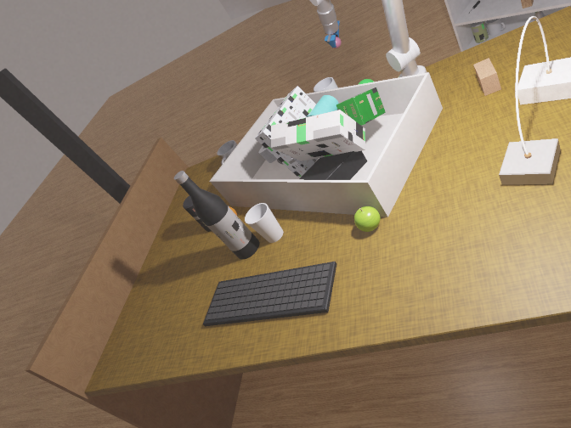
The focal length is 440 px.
[request] Taking depth into account, what's the distance between pixel x=532, y=103 and the box at pixel x=319, y=136, in centimetres? Digits only.
[reply] 52.1
[request] How far is pixel x=114, y=389 located from the keyboard at pixel x=273, y=295, in centimetres? Digits only.
[reply] 50.9
[request] Estimate the distance between the camera and the keyboard at pixel x=273, y=295. Report lengths in centimetres. Digits only.
[reply] 105.3
[request] How long would a straight line from the cup at pixel x=264, y=224 to pixel x=421, y=171 be, in centimetres? Digits only.
[reply] 42.4
[request] Which is closer to the camera if you compare pixel x=220, y=257 and the box at pixel x=319, y=136?
[reply] box at pixel x=319, y=136
[request] So how far is pixel x=257, y=291 from pixel x=377, y=199, in centimetres? Digits only.
[reply] 37.1
[request] What is the direct line distance between pixel x=535, y=76 and pixel x=220, y=257, in centimetres? Digits only.
[reply] 95.2
[request] What's the depth to the cup at pixel x=264, y=224, in centimetres? Digits only.
[reply] 116.3
